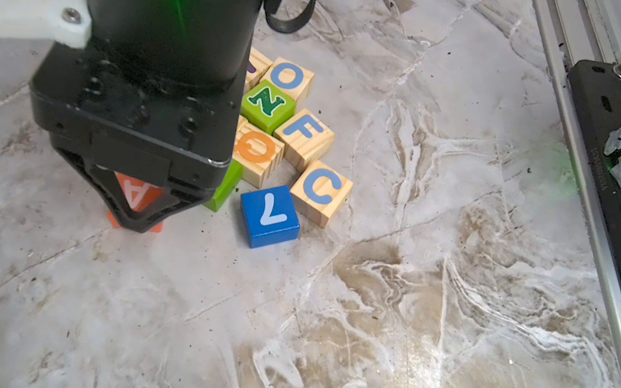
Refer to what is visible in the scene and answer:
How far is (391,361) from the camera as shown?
20.2cm

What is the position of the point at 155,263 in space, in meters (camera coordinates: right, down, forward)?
(-0.092, 0.039, 0.207)

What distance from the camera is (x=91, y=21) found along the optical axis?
132mm

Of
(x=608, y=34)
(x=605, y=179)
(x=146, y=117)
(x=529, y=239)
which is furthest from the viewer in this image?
(x=608, y=34)

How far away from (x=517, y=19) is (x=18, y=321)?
1.466ft

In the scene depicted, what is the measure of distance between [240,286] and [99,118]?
0.119 metres

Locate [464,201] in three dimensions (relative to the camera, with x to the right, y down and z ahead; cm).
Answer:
(10.3, 0.8, 26.9)

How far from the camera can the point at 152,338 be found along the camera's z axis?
18.4cm

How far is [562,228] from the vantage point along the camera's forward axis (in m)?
0.271

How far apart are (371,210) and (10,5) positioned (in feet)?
0.661

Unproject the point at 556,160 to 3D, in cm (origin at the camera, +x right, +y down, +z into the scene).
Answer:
(17.8, -2.0, 30.3)

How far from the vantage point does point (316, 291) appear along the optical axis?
0.707 ft

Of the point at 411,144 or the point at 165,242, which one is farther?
the point at 411,144

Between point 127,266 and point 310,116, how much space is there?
15.0cm

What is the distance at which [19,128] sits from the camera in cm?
23.8

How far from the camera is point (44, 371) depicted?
0.544ft

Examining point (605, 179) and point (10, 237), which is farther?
point (605, 179)

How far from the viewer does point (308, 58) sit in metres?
0.316

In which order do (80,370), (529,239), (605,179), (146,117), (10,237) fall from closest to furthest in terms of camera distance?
(146,117)
(80,370)
(10,237)
(529,239)
(605,179)

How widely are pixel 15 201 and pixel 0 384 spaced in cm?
10.2

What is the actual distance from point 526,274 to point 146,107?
23.9 cm

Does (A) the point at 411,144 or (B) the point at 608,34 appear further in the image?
(B) the point at 608,34

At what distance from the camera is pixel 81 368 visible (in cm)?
17.0
